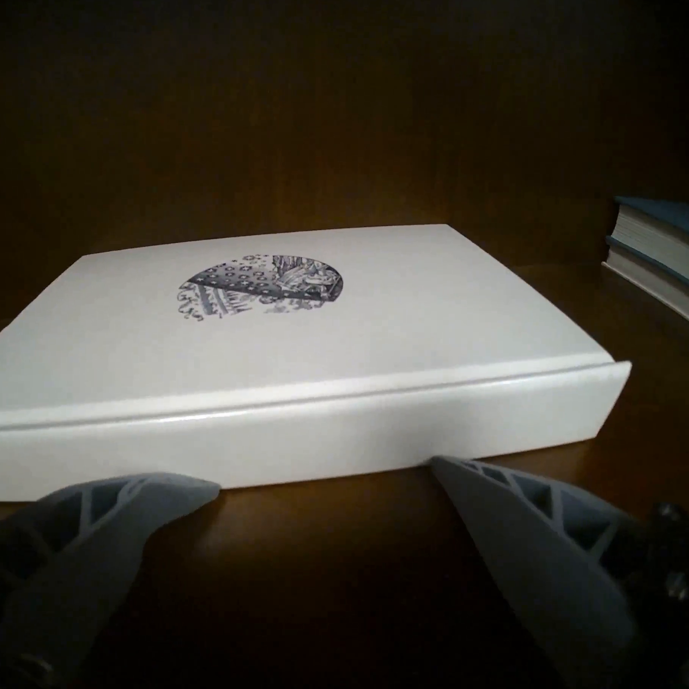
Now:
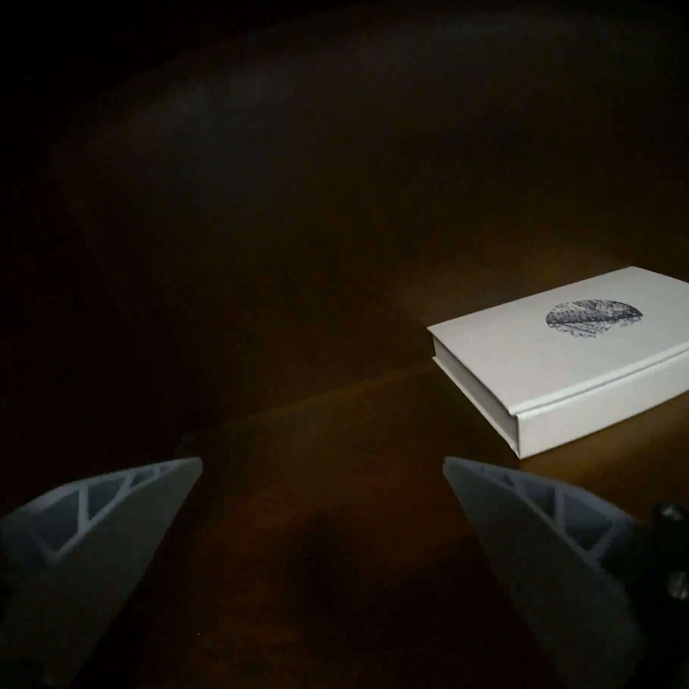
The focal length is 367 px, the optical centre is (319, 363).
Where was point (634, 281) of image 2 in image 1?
[408, 245]
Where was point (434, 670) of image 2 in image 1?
out of view
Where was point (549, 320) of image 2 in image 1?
[196, 277]
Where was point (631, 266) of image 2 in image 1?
[442, 223]
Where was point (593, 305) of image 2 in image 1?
[291, 266]
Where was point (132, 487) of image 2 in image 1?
on the gripper
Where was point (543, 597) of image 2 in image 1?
on the gripper
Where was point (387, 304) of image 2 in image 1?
[27, 214]
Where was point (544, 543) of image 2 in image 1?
on the gripper
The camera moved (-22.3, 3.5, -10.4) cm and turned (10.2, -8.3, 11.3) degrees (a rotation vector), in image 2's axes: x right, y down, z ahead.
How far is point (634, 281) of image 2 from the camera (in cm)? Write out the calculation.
In image 1: (408, 245)
Lens distortion: too large to triangulate
Depth ≈ 30.1 cm
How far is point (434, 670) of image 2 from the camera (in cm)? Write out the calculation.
In image 1: out of view, so can't triangulate
Depth ≈ 13.1 cm
